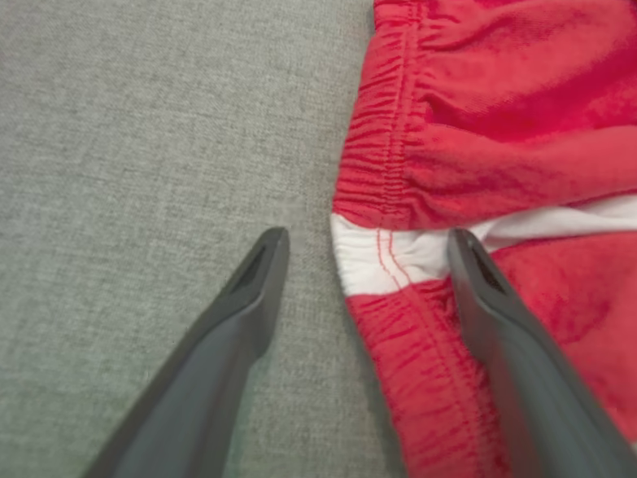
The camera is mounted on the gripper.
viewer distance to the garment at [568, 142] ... 4 inches
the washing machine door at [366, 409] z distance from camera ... not in this picture
